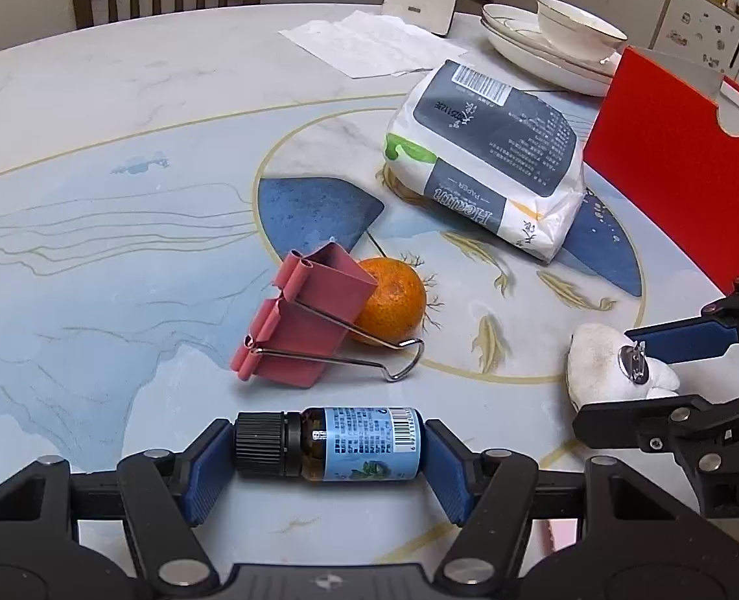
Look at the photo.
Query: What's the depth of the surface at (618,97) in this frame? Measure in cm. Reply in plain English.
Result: Roughly 31.3 centimeters from the viewpoint.
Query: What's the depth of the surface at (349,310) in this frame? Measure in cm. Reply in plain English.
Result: Roughly 16.5 centimeters from the viewpoint.
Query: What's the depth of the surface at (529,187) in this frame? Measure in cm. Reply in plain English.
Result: Roughly 26.2 centimeters from the viewpoint.
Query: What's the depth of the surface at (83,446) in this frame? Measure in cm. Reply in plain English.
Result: Roughly 14.6 centimeters from the viewpoint.
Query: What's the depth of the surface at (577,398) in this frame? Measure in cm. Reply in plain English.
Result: Roughly 17.6 centimeters from the viewpoint.
